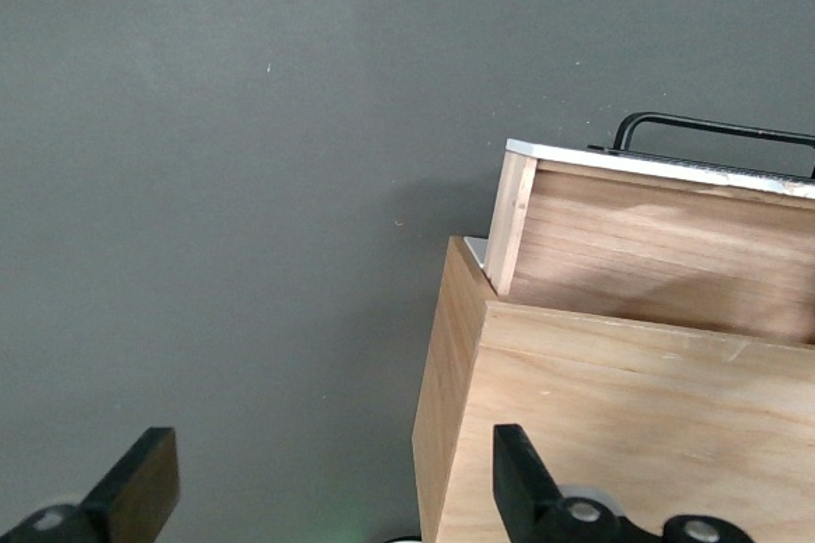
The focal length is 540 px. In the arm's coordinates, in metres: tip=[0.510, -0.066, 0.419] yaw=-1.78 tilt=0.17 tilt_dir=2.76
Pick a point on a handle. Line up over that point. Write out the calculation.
Handle: at (705, 125)
Spot straight below the gripper: (372, 214)
Gap right in the image ≈ 0.253 m
Gap up in the image ≈ 0.090 m
Image right, in the arm's axes = (cos(yaw), sin(yaw)) = (cos(-1.78), sin(-1.78)) = (-0.208, -0.978)
Image up, in the arm's axes = (-sin(yaw), cos(yaw)) = (0.978, -0.208)
Move = gap right * image right + gap up * image up = 0.253 * (-0.208, -0.978) + 0.090 * (0.978, -0.208) = (0.035, -0.266) m
Target = tip + move = (0.510, -0.066) + (0.035, -0.266) = (0.545, -0.332) m
Length of the move = sqrt(0.035^2 + (-0.266)^2) = 0.268 m
Lined up to begin with (within 0.02 m)? 0.268 >= 0.02, so no
